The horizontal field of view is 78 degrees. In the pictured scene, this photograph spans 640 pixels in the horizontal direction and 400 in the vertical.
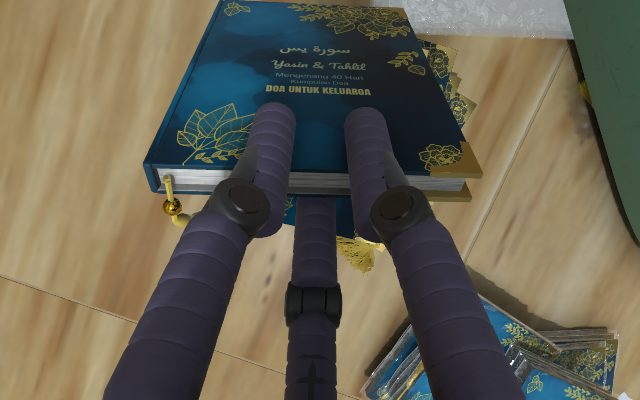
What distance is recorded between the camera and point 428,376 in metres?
0.07

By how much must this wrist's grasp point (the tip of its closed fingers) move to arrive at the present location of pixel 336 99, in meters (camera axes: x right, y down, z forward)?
(0.007, -0.027, 0.025)

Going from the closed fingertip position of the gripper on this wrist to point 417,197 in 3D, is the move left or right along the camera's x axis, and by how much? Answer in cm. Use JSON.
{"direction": "right", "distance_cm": 2.2}

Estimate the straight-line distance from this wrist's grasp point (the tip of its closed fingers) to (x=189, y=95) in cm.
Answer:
6.1

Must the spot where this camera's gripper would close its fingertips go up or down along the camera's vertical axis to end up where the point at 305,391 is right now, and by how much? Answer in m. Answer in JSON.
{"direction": "down", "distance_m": 0.060}

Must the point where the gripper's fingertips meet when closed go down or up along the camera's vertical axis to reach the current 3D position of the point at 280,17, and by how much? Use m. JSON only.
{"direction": "up", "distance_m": 0.086}

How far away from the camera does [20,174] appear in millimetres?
445

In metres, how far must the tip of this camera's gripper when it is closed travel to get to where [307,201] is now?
0.01

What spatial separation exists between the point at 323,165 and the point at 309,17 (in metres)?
0.13

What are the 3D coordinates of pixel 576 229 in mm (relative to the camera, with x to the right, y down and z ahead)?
(311, 36, 477)

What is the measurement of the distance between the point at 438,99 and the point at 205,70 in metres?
0.10

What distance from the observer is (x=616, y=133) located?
41.4cm

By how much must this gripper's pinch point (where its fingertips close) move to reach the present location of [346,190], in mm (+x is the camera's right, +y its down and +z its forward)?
(9, 9, 4)

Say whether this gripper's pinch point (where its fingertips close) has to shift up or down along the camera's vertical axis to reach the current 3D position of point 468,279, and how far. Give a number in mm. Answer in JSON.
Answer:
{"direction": "down", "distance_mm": 27}

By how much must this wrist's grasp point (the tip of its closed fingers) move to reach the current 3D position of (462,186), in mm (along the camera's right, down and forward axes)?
(51, 7, 9)

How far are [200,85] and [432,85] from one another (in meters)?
0.10

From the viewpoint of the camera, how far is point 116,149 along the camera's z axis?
443mm

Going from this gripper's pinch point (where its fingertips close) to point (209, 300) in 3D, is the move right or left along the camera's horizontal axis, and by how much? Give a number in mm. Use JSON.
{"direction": "left", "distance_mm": 19}

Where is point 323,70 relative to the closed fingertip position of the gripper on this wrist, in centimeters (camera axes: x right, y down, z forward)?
(0.2, -4.4, 4.2)

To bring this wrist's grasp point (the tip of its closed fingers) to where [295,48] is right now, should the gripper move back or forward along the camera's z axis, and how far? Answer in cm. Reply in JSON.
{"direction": "forward", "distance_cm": 5.6}
